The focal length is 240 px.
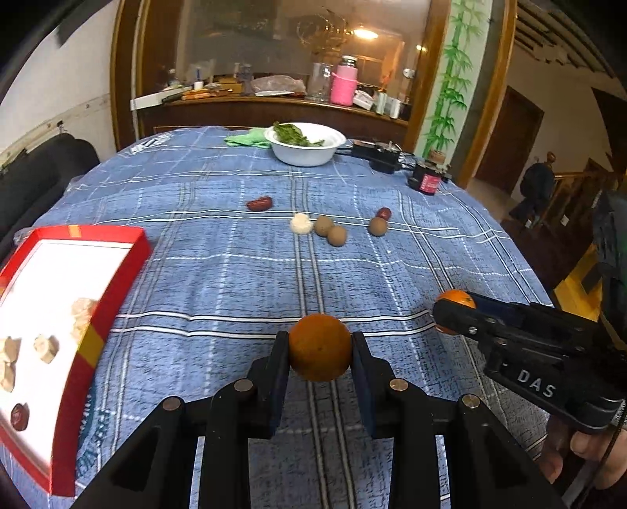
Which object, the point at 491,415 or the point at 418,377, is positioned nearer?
the point at 491,415

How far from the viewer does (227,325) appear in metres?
0.173

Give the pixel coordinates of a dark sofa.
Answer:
(47, 172)

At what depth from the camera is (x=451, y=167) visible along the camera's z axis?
2.634 feet

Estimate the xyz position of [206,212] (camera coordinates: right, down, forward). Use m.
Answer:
(-0.134, -0.081, 0.269)

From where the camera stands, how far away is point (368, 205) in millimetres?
329

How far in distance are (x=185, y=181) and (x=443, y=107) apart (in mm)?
917

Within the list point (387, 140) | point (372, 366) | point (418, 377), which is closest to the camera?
point (372, 366)

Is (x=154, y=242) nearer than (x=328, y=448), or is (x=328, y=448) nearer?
(x=328, y=448)

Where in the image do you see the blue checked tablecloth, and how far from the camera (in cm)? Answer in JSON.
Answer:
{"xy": [220, 274], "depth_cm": 20.5}

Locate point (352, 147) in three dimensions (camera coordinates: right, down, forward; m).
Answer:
(0.084, -0.293, 0.478)

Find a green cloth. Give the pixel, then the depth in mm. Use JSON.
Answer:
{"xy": [250, 139], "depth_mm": 459}

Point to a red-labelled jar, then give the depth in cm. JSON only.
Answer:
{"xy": [426, 182], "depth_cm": 39.6}

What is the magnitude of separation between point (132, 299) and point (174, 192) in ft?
0.578

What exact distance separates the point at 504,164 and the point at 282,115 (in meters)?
3.953

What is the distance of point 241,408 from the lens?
6.9 cm

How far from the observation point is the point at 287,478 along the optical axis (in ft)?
0.344

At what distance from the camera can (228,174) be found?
0.352 meters

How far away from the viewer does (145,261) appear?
0.662ft

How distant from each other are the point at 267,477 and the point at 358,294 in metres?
0.163

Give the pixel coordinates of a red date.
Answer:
[20, 416]

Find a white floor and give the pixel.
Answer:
(58, 274)

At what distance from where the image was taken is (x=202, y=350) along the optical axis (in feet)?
0.506
